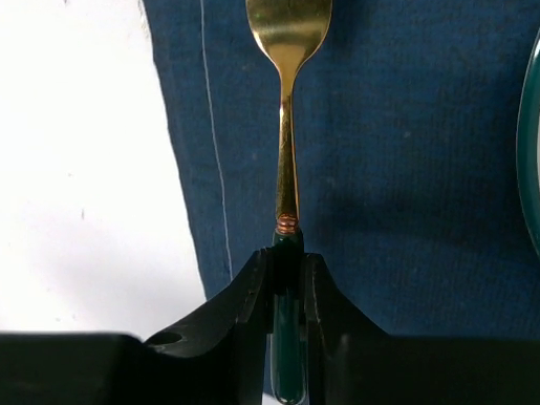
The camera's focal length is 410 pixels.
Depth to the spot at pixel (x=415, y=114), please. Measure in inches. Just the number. 5.0
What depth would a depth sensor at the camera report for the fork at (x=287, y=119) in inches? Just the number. 5.0
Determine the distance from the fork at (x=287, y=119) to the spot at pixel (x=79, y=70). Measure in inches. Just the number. 5.1
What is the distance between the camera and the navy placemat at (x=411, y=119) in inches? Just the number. 5.1
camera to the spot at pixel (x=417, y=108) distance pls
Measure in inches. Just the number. 5.0
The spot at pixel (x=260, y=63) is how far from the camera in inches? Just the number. 5.9
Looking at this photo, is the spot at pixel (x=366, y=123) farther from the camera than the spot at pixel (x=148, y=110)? No
